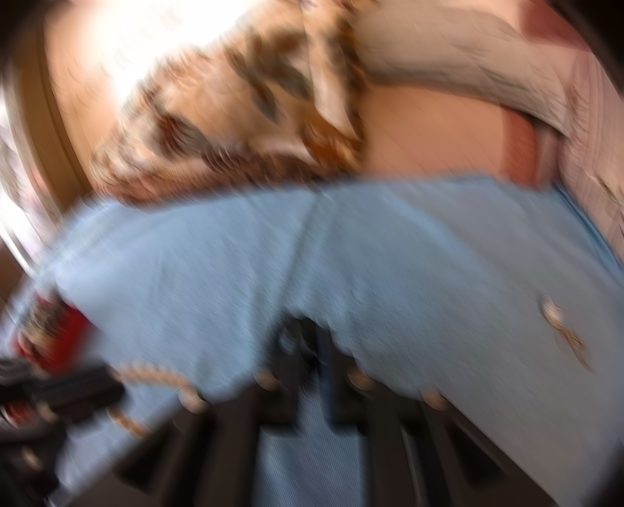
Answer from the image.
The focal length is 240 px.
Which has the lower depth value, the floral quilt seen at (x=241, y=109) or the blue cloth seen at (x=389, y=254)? The blue cloth
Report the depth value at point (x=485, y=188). 26.2 cm
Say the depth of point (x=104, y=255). 32.8 cm
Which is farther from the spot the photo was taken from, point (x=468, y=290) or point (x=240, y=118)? Point (x=240, y=118)
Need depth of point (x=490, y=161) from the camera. 27.1 cm
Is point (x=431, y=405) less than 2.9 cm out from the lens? Nope
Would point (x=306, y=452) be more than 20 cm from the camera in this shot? Nope
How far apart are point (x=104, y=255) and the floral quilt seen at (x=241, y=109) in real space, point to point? 35.3 cm
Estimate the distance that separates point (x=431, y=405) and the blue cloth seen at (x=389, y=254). 16.8 cm
